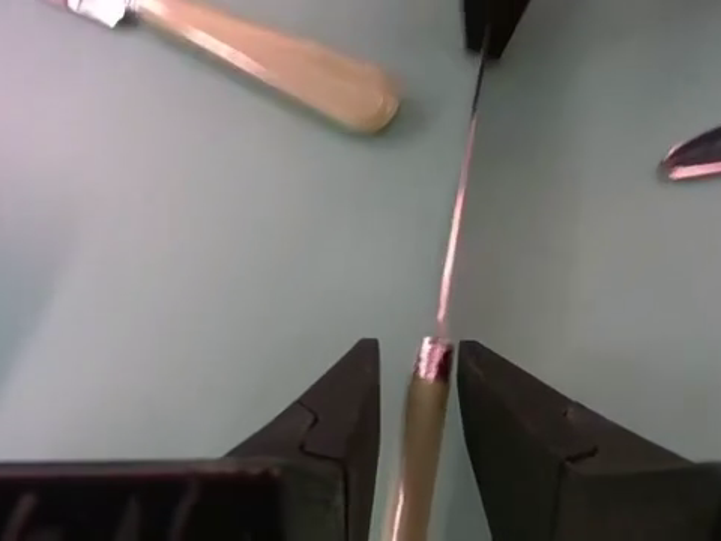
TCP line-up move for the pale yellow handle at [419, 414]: Left 0 mm and down 12 mm.
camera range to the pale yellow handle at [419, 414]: 110 mm.
